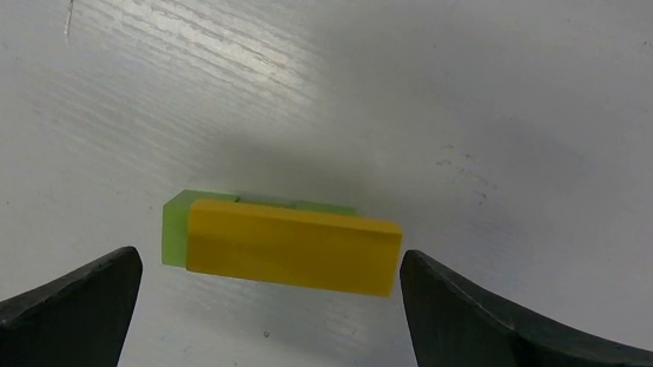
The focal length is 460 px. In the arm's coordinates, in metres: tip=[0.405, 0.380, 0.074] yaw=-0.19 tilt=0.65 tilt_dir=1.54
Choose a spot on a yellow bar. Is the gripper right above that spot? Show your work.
Yellow bar: at (256, 242)
Going straight down, the gripper lands at: (276, 243)
Offset right in the image ≈ -0.007 m
Offset up in the image ≈ 0.000 m
Image right, in the arm's axes = (cos(yaw), sin(yaw)) = (cos(-0.19), sin(-0.19)) = (0.982, -0.189)
Image up, in the arm's axes = (-sin(yaw), cos(yaw)) = (0.189, 0.982)
Move = offset right × image right + offset up × image up = -0.007 × (0.982, -0.189) + 0.000 × (0.189, 0.982) = (-0.007, 0.001) m
New position = tip + move = (0.405, 0.380) + (-0.007, 0.001) = (0.398, 0.381) m
Length of the move = √((-0.007)² + 0.001²) = 0.007 m
Lined up (within 0.02 m)? 0.007 < 0.02, so yes
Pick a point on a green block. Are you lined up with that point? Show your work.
Green block: at (177, 207)
Going straight down, the gripper lands at: (276, 243)
Offset right in the image ≈ -0.040 m
Offset up in the image ≈ 0.010 m
Image right, in the arm's axes = (cos(yaw), sin(yaw)) = (cos(-0.19), sin(-0.19)) = (0.982, -0.189)
Image up, in the arm's axes = (-sin(yaw), cos(yaw)) = (0.189, 0.982)
Move = offset right × image right + offset up × image up = -0.040 × (0.982, -0.189) + 0.010 × (0.189, 0.982) = (-0.037, 0.017) m
New position = tip + move = (0.405, 0.380) + (-0.037, 0.017) = (0.368, 0.397) m
Length of the move = √((-0.037)² + 0.017²) = 0.041 m
Lined up (within 0.02 m)? 0.041 ≥ 0.02, so no
